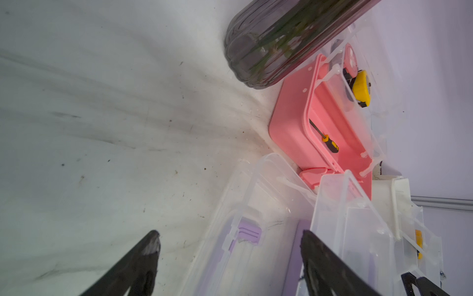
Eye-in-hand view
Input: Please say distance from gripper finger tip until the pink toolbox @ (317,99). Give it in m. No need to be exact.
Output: 0.35 m.
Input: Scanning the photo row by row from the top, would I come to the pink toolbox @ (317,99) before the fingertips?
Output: Yes.
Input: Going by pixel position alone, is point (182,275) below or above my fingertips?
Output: Below.
